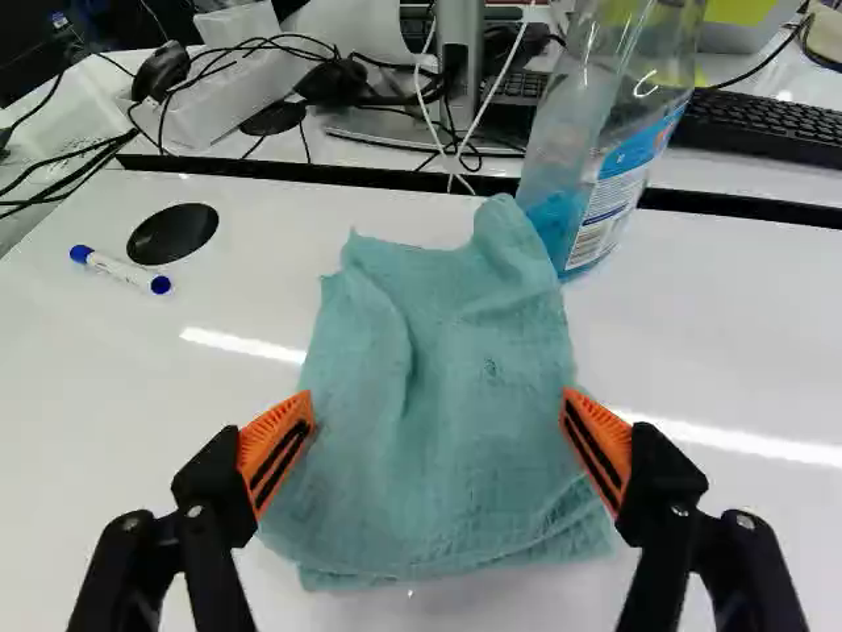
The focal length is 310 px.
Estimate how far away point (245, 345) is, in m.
0.240
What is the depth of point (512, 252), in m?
0.215
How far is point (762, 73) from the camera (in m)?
0.430
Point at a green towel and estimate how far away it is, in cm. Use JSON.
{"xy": [440, 470], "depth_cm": 16.1}
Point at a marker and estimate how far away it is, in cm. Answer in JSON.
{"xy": [129, 273], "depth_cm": 26.9}
